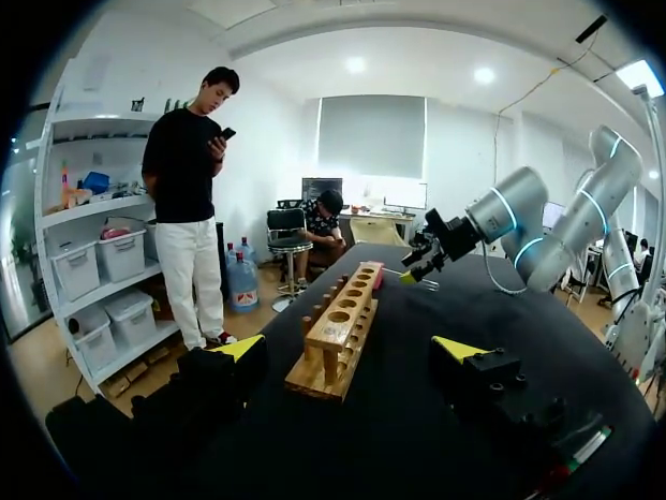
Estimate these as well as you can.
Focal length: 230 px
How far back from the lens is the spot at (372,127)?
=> 2.596 meters
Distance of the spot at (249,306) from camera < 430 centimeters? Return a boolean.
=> true
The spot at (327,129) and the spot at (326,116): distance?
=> 0.207 meters
